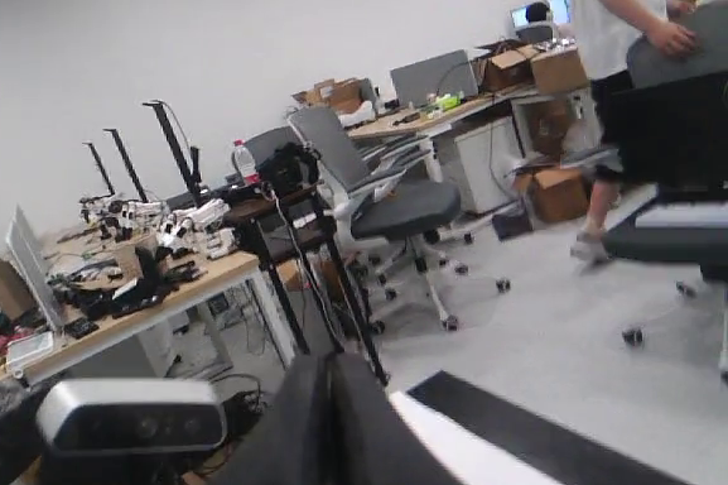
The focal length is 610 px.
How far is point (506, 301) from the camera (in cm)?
270.7
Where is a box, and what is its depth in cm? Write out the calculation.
Location: (558, 70)
Opposite edges: (553, 51), (564, 91)
Apparent size = sqrt((564 - 553)^2 + (91 - 51)^2) = 41 px
Physical size ≈ 21.6 cm
Depth = focal length * physical size / apparent size = 610 * 21.6 / 41 = 321.4 cm
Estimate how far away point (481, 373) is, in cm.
222.9
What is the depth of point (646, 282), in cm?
242.7
